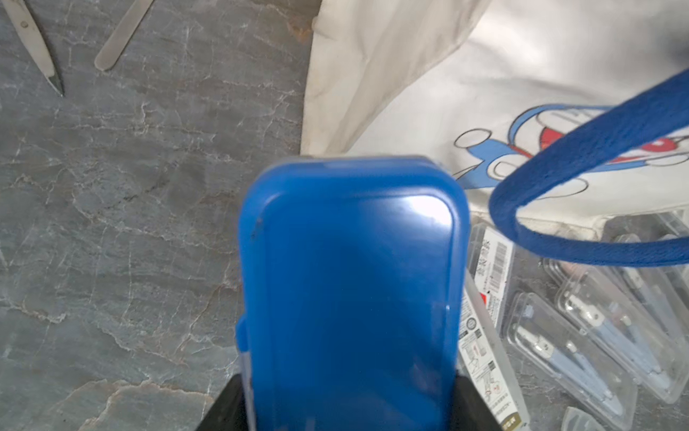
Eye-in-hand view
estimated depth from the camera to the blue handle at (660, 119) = 102 mm
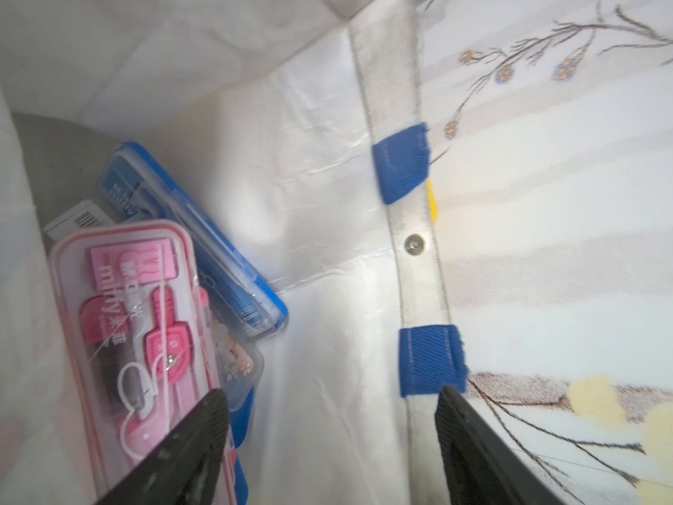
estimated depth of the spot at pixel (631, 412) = 233 mm
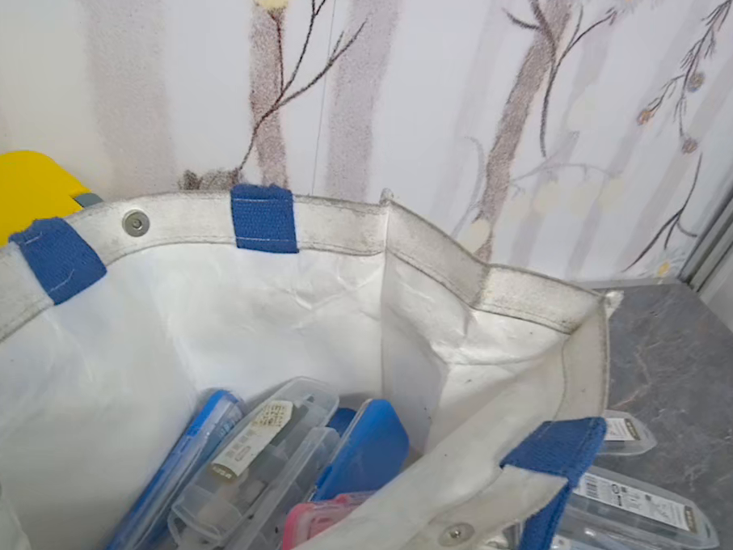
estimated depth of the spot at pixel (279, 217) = 319 mm
